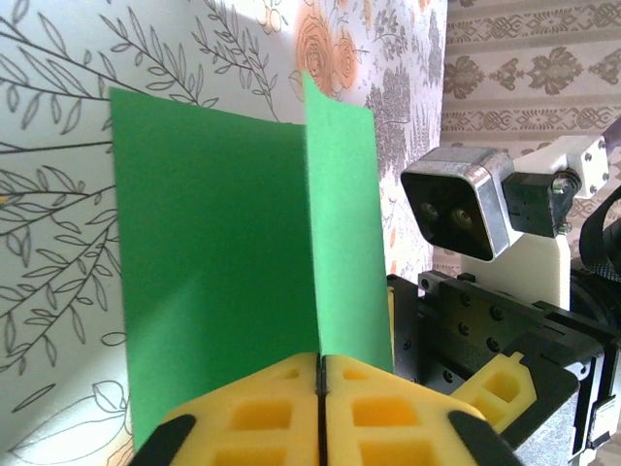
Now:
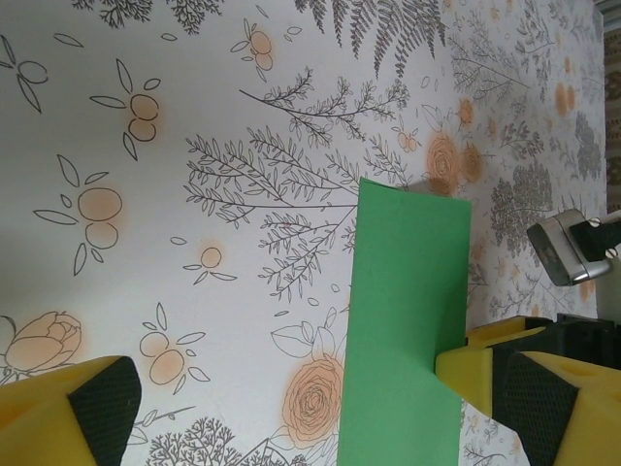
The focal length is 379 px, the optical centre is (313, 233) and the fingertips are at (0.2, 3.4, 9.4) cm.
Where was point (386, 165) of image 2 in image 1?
[236, 55]
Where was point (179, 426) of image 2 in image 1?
out of view
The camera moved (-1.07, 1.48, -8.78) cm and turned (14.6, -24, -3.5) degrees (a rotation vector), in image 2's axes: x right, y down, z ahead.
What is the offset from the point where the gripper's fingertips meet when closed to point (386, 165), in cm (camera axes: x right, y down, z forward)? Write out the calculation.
Same point in image 1: (236, 55)
Lens distortion: small
With the camera's turn undone = (236, 55) rotated by (-14.6, 24, 3.5) degrees = (405, 163)
Parallax in x = 405 − 386 = 19 px
Pixels from centre = 405 − 313 = 92 px
Depth = (focal length × move right − pixels from centre × move ahead) / parallax = (379 × (-1.07) − 92 × (-8.78)) / 19 = (-405.53 − (-807.76)) / 19 = 402.23 / 19 = 21.2 cm
Right of the camera = (x − centre x) × depth / focal length = (386 − 313) × 21.2 / 379 = 4.1 cm
Down from the camera = (y − centre y) × depth / focal length = (165 − 233) × 21.2 / 379 = -3.8 cm
From the fingertips = (right, down, depth) − fingertips = (4.1, -3.8, 21.2) − (0.2, 3.4, 9.4) = (3.9, -7.2, 11.8) cm
Between the fingers? no
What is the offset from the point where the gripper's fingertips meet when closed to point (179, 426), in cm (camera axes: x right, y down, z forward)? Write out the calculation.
Same point in image 1: out of view, so can't triangulate
Depth by eye ≈ 13.8 cm
Right of the camera = (x − centre x) × depth / focal length = (179 − 313) × 13.8 / 379 = -4.9 cm
Down from the camera = (y − centre y) × depth / focal length = (426 − 233) × 13.8 / 379 = 7.0 cm
From the fingertips = (right, down, depth) − fingertips = (-4.9, 7.0, 13.8) − (0.2, 3.4, 9.4) = (-5.1, 3.6, 4.4) cm
Between the fingers? no
